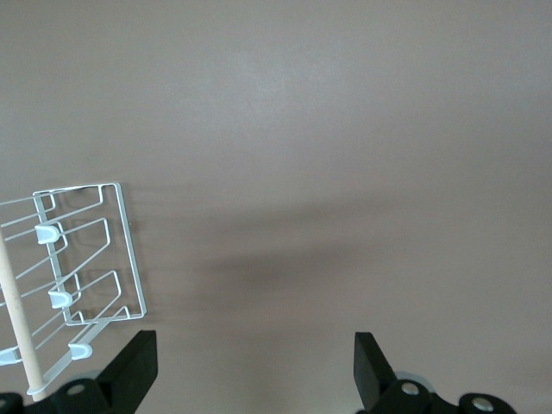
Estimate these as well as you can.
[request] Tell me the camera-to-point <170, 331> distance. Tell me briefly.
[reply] It's 56.9 centimeters away.
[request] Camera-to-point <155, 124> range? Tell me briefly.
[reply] Maybe 49.9 centimeters.
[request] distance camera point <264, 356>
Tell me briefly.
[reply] Point <264, 356> sits about 57.9 centimeters away.
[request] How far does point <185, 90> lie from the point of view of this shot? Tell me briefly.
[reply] The camera is 48.9 centimeters from point <185, 90>.
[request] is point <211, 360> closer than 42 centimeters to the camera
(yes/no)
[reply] no
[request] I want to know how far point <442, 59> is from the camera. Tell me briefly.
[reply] Approximately 48.1 centimeters.
